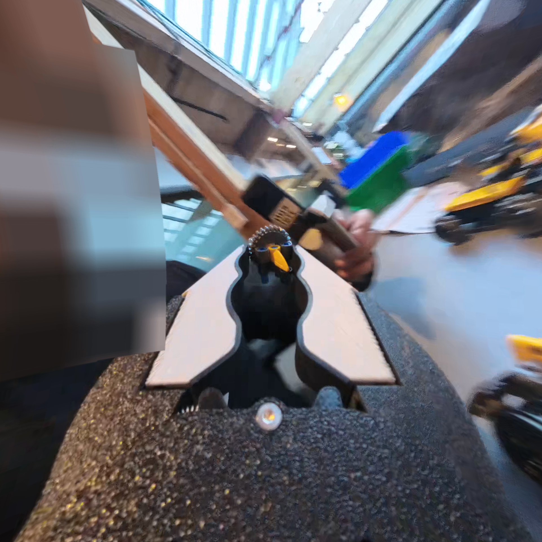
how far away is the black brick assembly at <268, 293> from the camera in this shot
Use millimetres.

Somewhere near 430 mm.

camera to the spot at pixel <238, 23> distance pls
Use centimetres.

The spot at pixel <238, 23> sits about 375.2 cm away.

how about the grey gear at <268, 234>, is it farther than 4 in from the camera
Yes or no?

yes

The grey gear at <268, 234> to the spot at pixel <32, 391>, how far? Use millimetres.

Estimated: 272 mm.

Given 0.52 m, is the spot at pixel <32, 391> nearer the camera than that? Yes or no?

yes

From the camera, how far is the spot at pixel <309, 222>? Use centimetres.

Estimated at 25.5 cm.

